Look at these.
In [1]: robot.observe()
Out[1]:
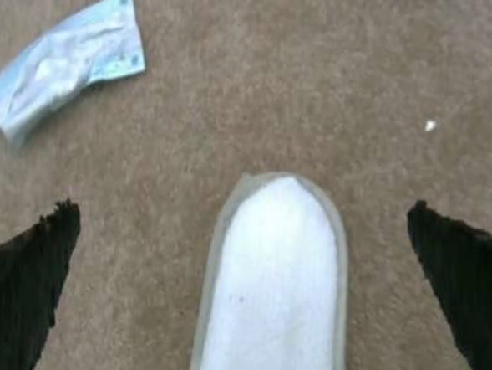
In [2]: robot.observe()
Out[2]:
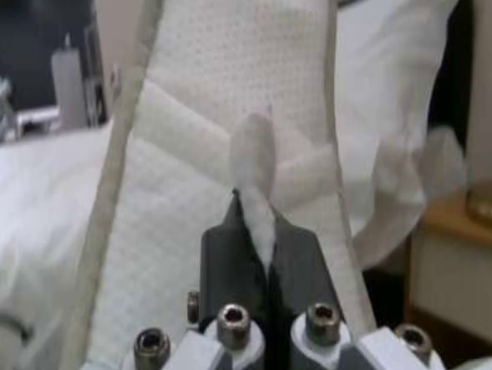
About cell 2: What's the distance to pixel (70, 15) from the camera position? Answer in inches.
190.2
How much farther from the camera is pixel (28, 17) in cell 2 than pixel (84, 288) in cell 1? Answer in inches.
177.6
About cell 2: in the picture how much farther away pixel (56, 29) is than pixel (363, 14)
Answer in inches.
139.8
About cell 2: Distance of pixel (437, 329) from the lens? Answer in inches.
38.2
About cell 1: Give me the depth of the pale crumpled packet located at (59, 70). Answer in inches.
15.1
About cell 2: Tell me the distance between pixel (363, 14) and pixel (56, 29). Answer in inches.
178.9
